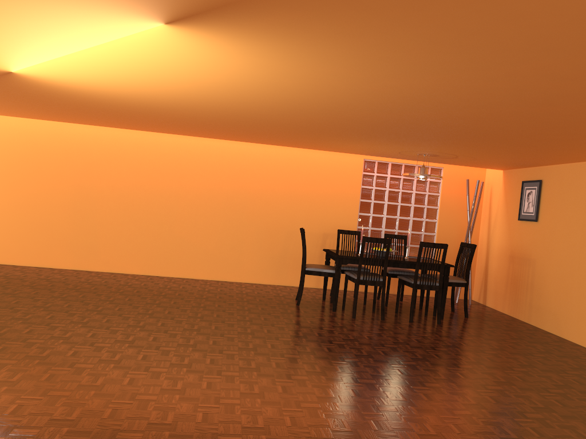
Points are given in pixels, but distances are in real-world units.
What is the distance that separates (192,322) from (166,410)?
5.69 ft

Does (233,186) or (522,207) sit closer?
(522,207)

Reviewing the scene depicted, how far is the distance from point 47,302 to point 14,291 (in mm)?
545

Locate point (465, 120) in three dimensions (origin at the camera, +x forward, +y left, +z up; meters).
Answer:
(3.41, -1.16, 0.67)

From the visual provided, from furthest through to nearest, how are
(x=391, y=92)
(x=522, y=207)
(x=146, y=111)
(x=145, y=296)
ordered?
(x=522, y=207)
(x=145, y=296)
(x=146, y=111)
(x=391, y=92)

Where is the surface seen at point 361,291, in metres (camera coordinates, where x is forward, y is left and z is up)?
(6.60, -0.89, -0.93)

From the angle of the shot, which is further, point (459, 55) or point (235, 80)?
point (235, 80)

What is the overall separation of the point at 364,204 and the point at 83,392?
461 centimetres

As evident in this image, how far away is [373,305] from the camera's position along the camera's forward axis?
5.33 metres

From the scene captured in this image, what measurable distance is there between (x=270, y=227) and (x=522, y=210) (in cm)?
298

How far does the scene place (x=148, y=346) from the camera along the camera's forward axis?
3410mm

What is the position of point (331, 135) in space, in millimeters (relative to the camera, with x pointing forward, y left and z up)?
(4727, -360, 781)

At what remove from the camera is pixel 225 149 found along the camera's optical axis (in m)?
6.32

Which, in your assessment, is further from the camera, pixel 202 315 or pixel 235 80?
pixel 202 315

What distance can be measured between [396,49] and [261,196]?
14.5 feet

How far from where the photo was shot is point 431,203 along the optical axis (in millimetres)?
6680

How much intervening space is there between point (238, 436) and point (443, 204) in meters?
5.11

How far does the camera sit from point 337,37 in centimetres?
200

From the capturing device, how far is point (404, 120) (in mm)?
3617

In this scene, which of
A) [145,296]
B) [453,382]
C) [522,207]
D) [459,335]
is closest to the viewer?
[453,382]

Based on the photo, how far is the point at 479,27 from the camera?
1.76 m

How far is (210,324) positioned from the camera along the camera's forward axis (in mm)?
4132

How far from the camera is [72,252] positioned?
6.15 m
